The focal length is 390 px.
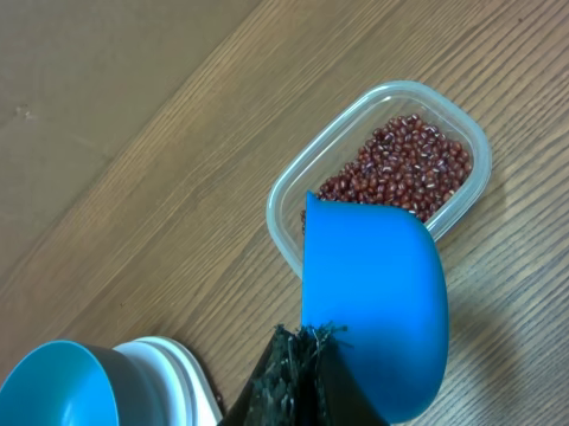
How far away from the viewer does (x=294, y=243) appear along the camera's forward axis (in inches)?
11.47

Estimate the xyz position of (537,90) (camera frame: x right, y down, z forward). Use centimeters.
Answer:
(20.5, -9.9, 29.4)

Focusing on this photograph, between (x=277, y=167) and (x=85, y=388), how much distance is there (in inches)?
11.20

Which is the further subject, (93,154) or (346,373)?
(93,154)

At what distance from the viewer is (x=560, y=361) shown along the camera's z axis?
0.240 metres

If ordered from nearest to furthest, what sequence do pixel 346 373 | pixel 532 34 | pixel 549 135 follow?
1. pixel 346 373
2. pixel 549 135
3. pixel 532 34

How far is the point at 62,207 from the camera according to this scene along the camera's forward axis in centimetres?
56.6

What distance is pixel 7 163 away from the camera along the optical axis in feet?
1.608

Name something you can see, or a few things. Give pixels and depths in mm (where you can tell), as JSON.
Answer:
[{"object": "clear rectangular plastic tub", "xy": [282, 204]}, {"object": "small bright-blue plastic scoop", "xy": [376, 295], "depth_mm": 104}]

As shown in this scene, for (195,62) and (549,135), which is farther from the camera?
(195,62)

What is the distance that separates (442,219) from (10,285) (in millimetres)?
609

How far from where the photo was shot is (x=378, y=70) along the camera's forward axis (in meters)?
0.374

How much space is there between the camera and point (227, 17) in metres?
0.487

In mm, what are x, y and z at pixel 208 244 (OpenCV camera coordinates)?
(-81, 34, 418)

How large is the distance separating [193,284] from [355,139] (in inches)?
8.98

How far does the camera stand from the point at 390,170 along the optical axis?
295 mm

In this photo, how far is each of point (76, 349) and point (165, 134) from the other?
10.89 inches

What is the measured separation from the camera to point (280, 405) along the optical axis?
6.0 centimetres
